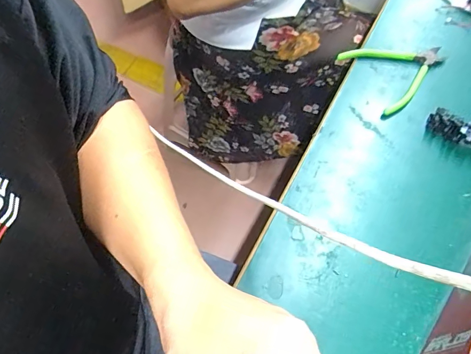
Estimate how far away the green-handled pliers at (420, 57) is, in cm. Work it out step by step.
Opposite edges: (336, 58), (446, 58)
Actual span parallel to the image plane ≈ 14.8 cm
Apparent span = 446 - 336 = 110 px
Focal length ≈ 390 px
Distance = focal length × actual span / apparent span = 390 × 14.8 / 110 = 52.5 cm
